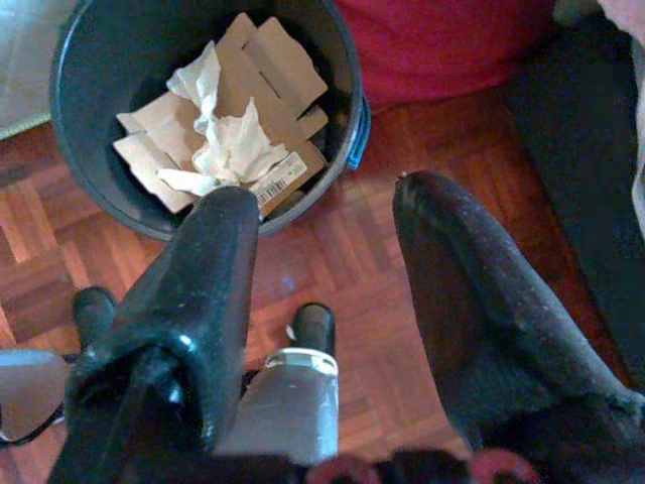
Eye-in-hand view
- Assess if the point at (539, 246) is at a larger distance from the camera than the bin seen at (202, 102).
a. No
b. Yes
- b
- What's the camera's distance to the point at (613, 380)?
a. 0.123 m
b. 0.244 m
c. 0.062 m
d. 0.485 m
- c
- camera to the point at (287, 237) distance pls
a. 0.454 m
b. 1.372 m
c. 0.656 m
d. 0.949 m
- c
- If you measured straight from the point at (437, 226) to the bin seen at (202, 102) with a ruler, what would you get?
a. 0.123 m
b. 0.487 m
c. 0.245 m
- b
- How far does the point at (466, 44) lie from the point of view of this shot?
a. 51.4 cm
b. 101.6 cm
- a
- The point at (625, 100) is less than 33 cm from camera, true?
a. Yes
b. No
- b
